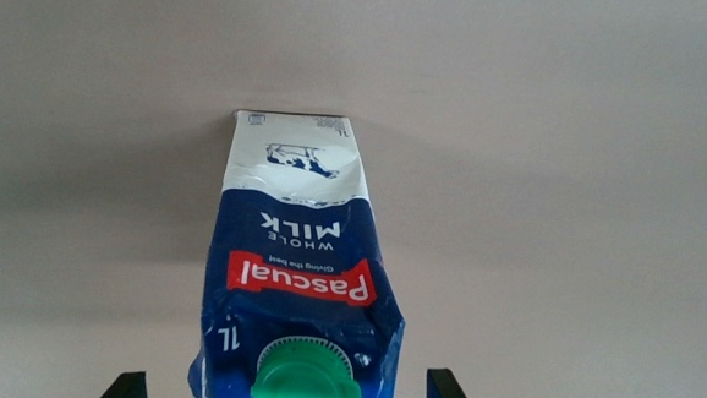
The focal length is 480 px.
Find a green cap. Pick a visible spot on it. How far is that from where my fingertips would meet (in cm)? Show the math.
Where the fingertips would meet: at (287, 377), depth ~ 16.4 cm
Green cap: at (303, 390), depth ~ 14.2 cm
Ahead = object depth - fingertip depth = 14.2 - 16.4 = -2.2 cm
Right of the fingertips ~ 0.6 cm
Down from the fingertips ~ -0.4 cm
Distance = sqrt(ahead**2 + right**2 + down**2) = sqrt((-2.2)**2 + 0.6**2 + (-0.4)**2) = 2.3 cm
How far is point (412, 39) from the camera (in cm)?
29.7
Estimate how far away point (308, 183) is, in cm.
22.4
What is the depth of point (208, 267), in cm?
17.0
